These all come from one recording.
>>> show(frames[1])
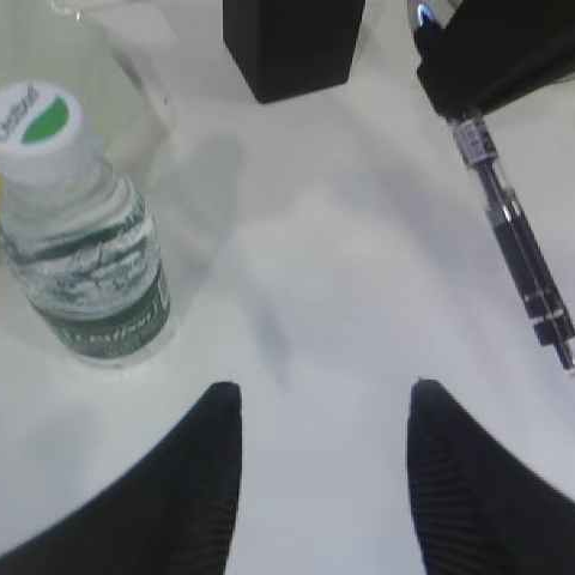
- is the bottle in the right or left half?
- left
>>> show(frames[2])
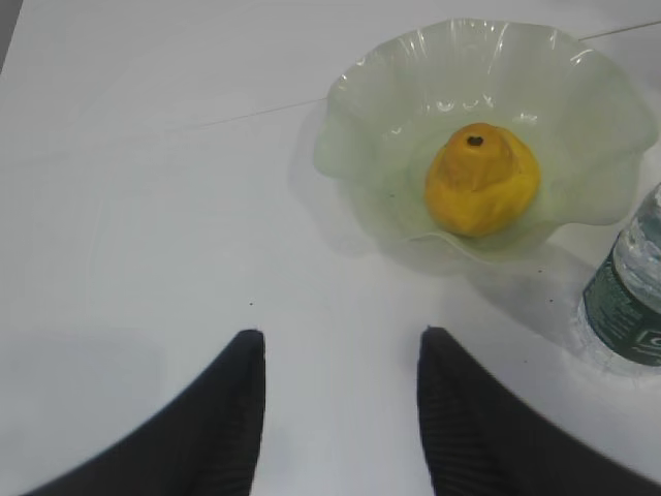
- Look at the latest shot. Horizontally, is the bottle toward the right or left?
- right
